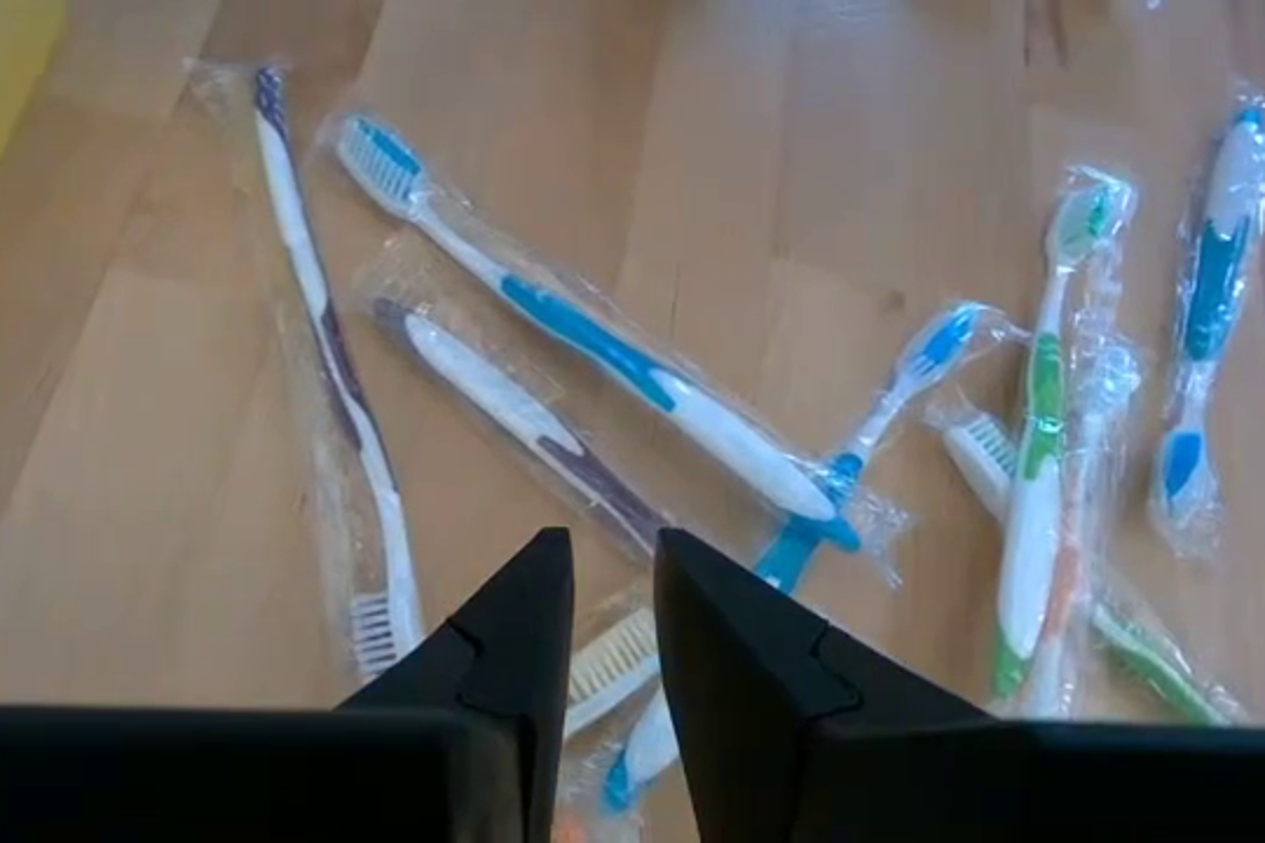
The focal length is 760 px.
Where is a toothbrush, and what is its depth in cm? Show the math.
Location: (383, 165)
Edge pixels: (339, 131), (822, 521)
Apparent size = sqrt((822 - 339)^2 + (521 - 131)^2) = 621 px
Actual size ≈ 17.5 cm
Depth = focal length * actual size / apparent size = 760 * 17.5 / 621 = 21.4 cm
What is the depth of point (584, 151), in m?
0.242
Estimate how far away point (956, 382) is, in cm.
23.3
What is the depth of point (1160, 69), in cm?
30.1
